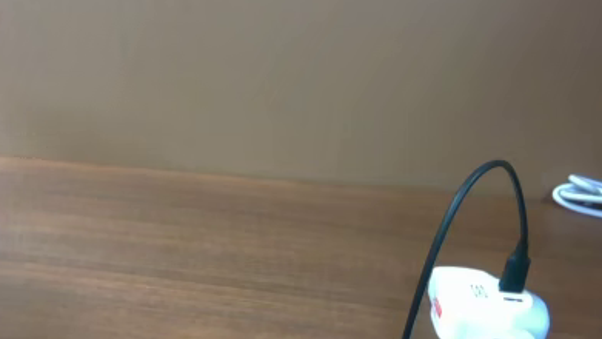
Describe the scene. A brown wood-grain surface meets a plain brownish wall. At the lower right is a white device with a black cable plugged into it. A coiled white cable lies at the right edge.
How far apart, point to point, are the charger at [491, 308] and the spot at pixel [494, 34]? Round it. 0.35 metres
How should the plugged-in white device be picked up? Grip its body, not the cable.
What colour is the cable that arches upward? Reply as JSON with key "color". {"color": "black"}
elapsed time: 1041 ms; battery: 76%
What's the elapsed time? The elapsed time is 1041 ms.
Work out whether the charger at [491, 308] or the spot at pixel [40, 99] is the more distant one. the spot at pixel [40, 99]
